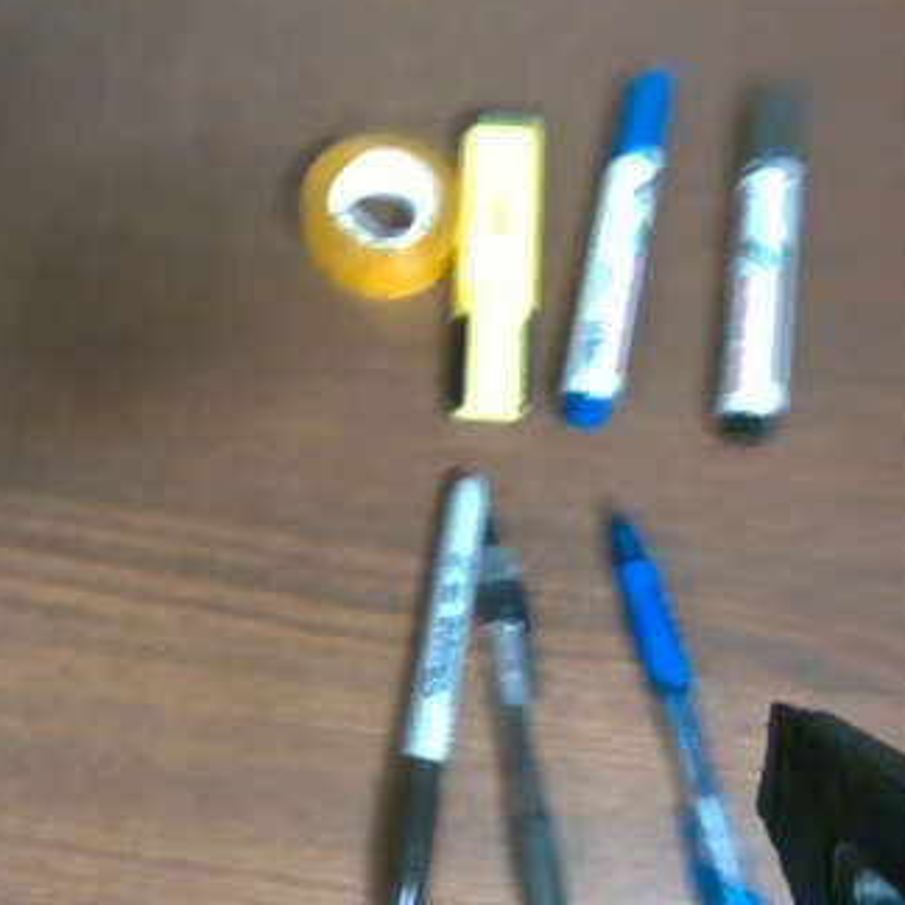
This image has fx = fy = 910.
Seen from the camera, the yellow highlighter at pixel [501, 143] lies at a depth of 325 millimetres.
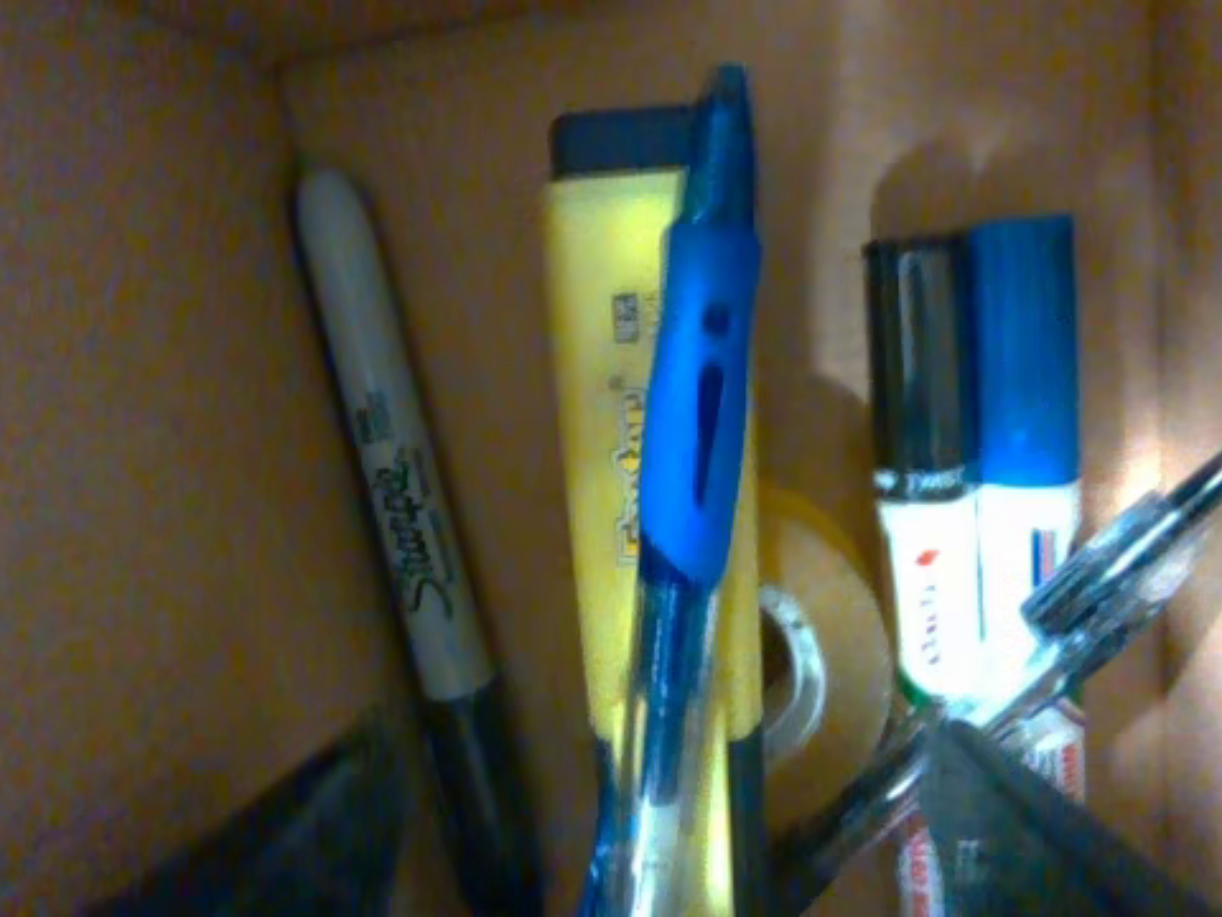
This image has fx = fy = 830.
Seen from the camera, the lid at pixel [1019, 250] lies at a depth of 110 millimetres.
